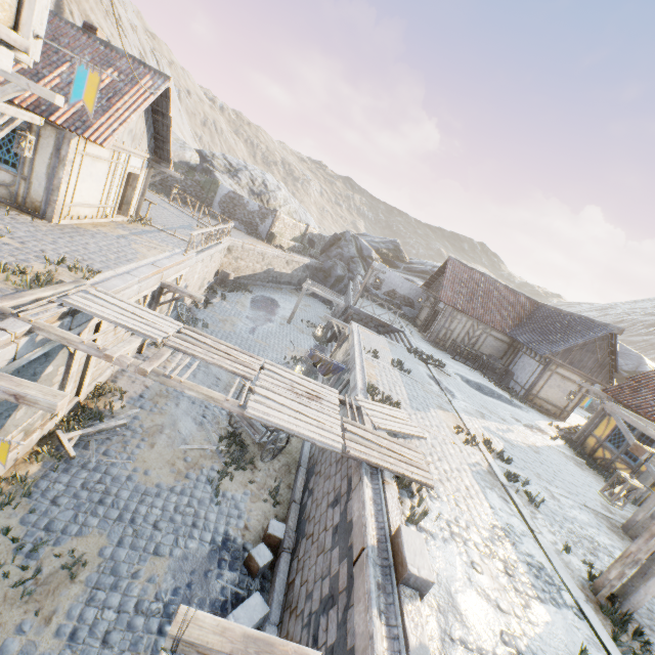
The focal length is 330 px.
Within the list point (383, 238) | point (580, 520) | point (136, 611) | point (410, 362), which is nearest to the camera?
point (136, 611)

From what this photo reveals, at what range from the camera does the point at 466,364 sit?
21.7m

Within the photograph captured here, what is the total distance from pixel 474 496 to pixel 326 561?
12.2ft

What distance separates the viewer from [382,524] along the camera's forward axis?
17.5ft

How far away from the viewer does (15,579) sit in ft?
17.4

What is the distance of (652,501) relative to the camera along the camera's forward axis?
30.2 ft

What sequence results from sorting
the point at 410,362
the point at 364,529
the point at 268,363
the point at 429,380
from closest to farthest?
the point at 364,529
the point at 268,363
the point at 429,380
the point at 410,362

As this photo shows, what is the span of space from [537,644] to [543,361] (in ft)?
58.2

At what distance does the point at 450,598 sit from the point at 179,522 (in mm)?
5729

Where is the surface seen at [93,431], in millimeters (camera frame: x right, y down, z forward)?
(-5852, 2599, 8195)

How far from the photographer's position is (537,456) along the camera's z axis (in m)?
12.0

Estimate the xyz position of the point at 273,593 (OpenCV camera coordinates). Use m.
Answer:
(-1.07, 5.29, 6.53)

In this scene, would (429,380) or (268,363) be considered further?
(429,380)

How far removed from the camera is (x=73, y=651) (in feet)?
16.1

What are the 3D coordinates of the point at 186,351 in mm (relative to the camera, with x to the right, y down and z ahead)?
(-2969, 507, 6910)

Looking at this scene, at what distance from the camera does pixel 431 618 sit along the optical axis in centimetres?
431

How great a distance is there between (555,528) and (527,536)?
4.92 feet

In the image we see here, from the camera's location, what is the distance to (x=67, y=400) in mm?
4727

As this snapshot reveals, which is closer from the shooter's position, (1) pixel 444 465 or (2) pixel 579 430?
(1) pixel 444 465

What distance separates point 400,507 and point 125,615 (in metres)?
5.00

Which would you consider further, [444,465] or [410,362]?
[410,362]

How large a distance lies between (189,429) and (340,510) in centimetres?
555

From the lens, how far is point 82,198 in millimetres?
11602
